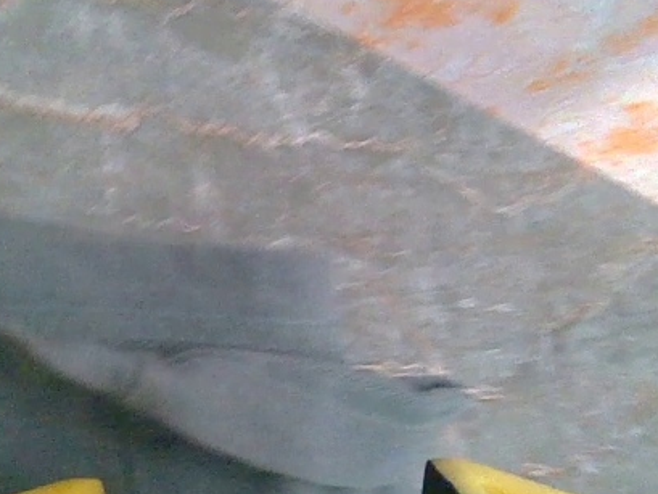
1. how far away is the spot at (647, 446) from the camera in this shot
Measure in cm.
27.2 centimeters
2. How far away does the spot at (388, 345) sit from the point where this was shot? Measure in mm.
182 millimeters
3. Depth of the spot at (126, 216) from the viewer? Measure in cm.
13.4 centimeters
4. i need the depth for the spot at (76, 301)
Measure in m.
0.121 meters
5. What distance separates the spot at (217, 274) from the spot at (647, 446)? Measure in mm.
213 millimeters
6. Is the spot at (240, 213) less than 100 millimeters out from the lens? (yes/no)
no
